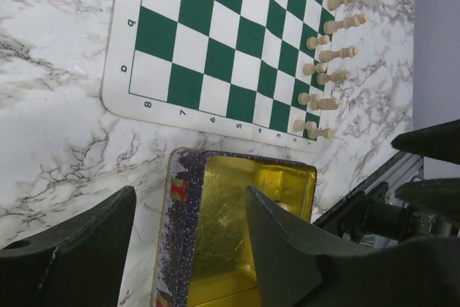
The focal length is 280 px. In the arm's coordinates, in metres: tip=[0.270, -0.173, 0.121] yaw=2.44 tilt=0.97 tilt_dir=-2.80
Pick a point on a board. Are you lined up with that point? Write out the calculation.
Board: pixel (207, 57)
Where the gripper would land if lowered straight down: (117, 170)
Offset right in the image ≈ 0.092 m
Offset up in the image ≈ 0.108 m
Image right, in the arm's axes = (cos(yaw), sin(yaw)) = (cos(2.44), sin(2.44)) = (-0.764, 0.645)
Image up, in the arm's axes = (-sin(yaw), cos(yaw)) = (-0.645, -0.764)
Move = offset right × image right + offset up × image up = 0.092 × (-0.764, 0.645) + 0.108 × (-0.645, -0.764) = (-0.140, -0.023) m
Goal = tip + move = (0.270, -0.173) + (-0.140, -0.023) = (0.130, -0.196) m
Distance to move = √((-0.140)² + (-0.023)²) = 0.142 m
Lined up (within 0.02 m)? 0.142 ≥ 0.02, so no
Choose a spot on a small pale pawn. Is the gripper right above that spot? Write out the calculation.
Small pale pawn: pixel (310, 68)
Where the gripper would land if lowered straight down: (117, 170)
Offset right in the image ≈ 0.259 m
Offset up in the image ≈ 0.118 m
Image right, in the arm's axes = (cos(yaw), sin(yaw)) = (cos(2.44), sin(2.44)) = (-0.764, 0.645)
Image up, in the arm's axes = (-sin(yaw), cos(yaw)) = (-0.645, -0.764)
Move = offset right × image right + offset up × image up = 0.259 × (-0.764, 0.645) + 0.118 × (-0.645, -0.764) = (-0.274, 0.077) m
Goal = tip + move = (0.270, -0.173) + (-0.274, 0.077) = (-0.004, -0.096) m
Distance to move = √((-0.274)² + 0.077²) = 0.285 m
Lined up (within 0.02 m)? 0.285 ≥ 0.02, so no
